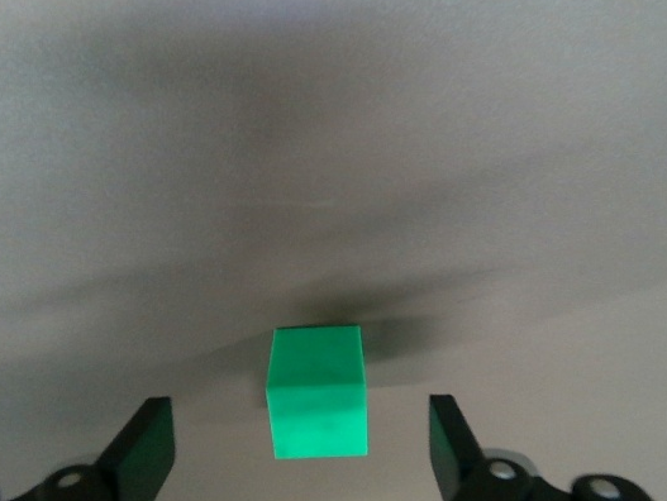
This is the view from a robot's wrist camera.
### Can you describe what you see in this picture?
A bright green cube sits on a plain greyish surface with soft shadows around it, and two black gripper fingers reach in from the bottom corners.

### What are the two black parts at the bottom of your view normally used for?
Gripping and picking up objects

### What's the camera's distance to point (627, 177)? (in centimetres)
about 17.5 cm

### From this vantage point, how far off is the green cube at (320, 390)? (in centimetres)
about 17.3 cm

### Find the depth of point (387, 472). (in centimetres)
about 24.5 cm

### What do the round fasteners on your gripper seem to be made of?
They seem to be made of metal.

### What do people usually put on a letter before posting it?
A postage stamp

### Between point (165, 296) and the green cube at (320, 390), how far is it? (in centimetres)
about 7.3 cm

